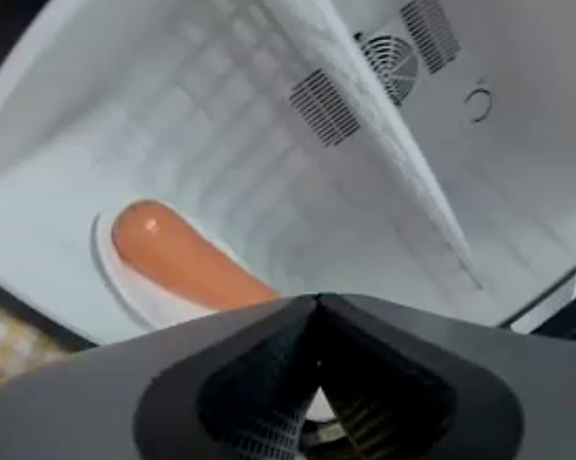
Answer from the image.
- greater camera distance (the spot at (526, 221), the spot at (95, 185)): The spot at (526, 221)
- Euclidean distance the spot at (89, 343) to the spot at (526, 221): 37.2 cm
- camera-to-spot at (364, 47) distance: 25.3 cm
- the spot at (394, 34) / the spot at (95, 185) distance: 29.5 cm
- camera-to-spot at (410, 93) distance: 29.3 cm
- the spot at (394, 34) depth from viewpoint: 24.8 cm
- camera proximity the spot at (490, 55) vs the spot at (89, 343): The spot at (89, 343)
- Euclidean the spot at (364, 47)–the spot at (410, 93): 7.7 cm
